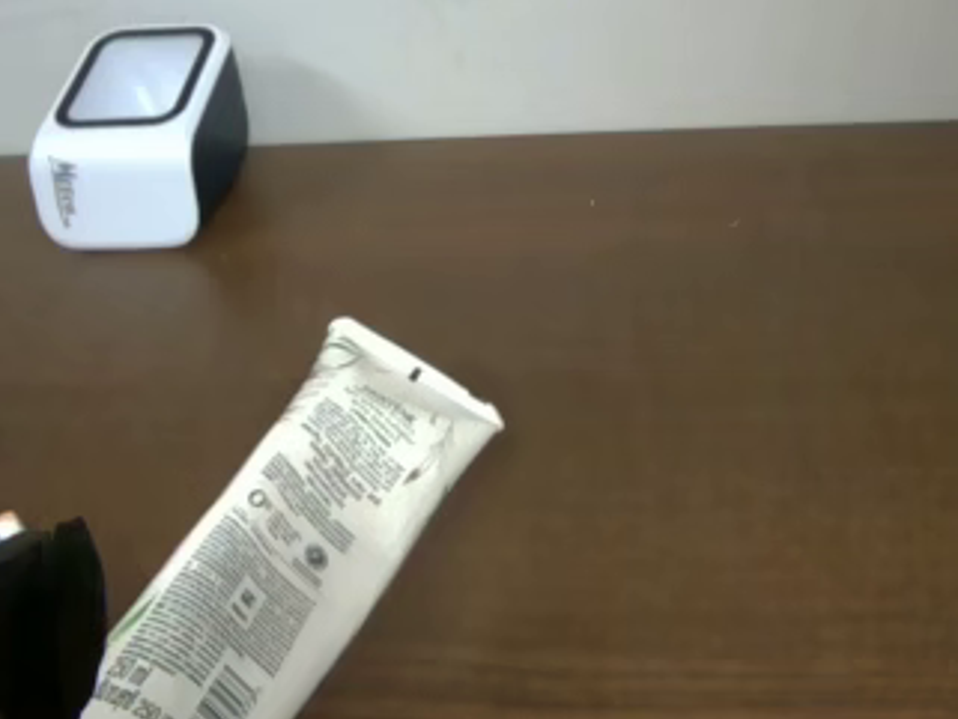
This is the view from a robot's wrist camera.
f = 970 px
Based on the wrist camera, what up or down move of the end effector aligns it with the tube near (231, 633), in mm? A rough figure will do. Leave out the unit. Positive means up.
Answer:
-129
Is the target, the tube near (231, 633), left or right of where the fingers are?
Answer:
left
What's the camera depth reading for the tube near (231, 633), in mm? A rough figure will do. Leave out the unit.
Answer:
254
